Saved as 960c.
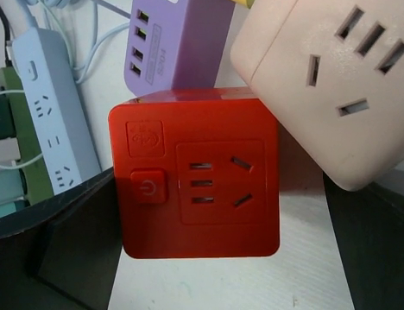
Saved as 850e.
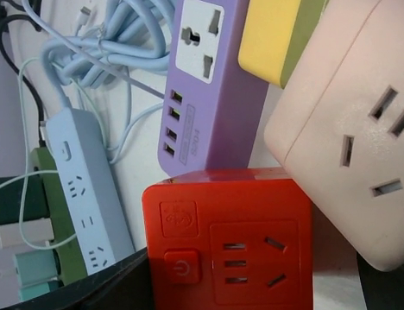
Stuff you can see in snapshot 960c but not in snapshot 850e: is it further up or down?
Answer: down
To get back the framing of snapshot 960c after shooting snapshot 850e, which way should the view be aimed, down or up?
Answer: down
